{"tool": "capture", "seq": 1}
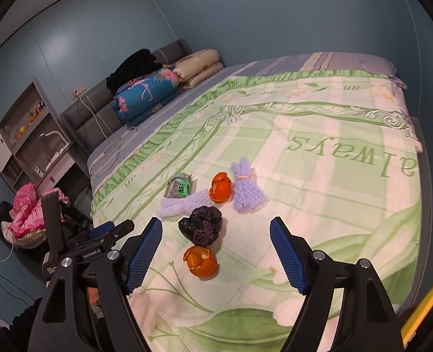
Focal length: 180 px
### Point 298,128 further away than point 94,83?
No.

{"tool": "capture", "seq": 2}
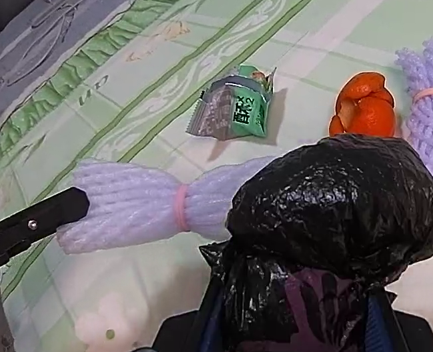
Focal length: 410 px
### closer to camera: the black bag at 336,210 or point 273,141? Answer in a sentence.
Of the black bag at 336,210 and point 273,141, the shallower in depth is the black bag at 336,210.

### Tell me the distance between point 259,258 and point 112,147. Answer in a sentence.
distance from point 259,258 to point 112,147 is roughly 0.39 m

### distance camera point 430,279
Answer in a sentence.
The camera depth at point 430,279 is 0.20 m.

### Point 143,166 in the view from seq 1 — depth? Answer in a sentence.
Point 143,166 in the view from seq 1 has a depth from the camera of 0.72 m.

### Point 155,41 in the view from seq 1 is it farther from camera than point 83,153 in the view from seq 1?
Yes.

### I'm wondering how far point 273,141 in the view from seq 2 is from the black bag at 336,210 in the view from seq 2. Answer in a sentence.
The distance from the black bag at 336,210 in the view from seq 2 to point 273,141 in the view from seq 2 is 0.25 m.

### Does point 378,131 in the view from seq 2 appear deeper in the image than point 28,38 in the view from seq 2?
No.

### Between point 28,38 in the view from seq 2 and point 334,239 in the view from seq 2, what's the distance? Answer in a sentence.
The segment joining point 28,38 in the view from seq 2 and point 334,239 in the view from seq 2 has a length of 1.37 m.

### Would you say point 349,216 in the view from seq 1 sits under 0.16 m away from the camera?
No.

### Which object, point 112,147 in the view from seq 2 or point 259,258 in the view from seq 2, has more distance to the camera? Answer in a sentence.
Depth comparison of point 112,147 in the view from seq 2 and point 259,258 in the view from seq 2: the farther is point 112,147 in the view from seq 2.

